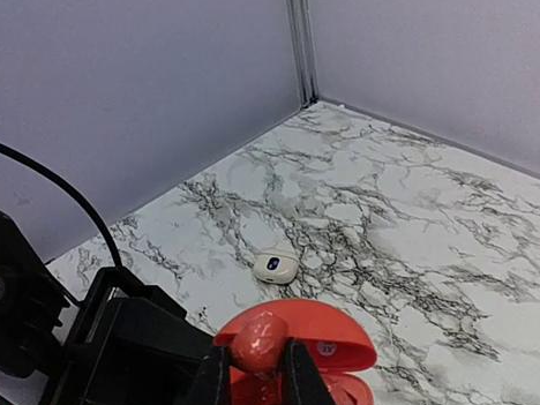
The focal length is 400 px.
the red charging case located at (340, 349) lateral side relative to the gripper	Right.
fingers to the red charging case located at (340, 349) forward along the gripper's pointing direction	0.6 cm.
